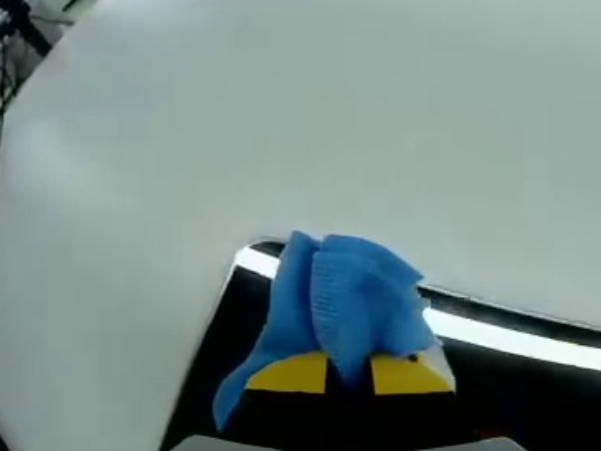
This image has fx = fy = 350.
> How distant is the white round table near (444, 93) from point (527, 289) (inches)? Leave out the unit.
4.5
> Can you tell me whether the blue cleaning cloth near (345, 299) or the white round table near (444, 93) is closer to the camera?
blue cleaning cloth
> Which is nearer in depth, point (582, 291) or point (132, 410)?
point (582, 291)
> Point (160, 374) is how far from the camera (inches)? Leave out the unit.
6.1
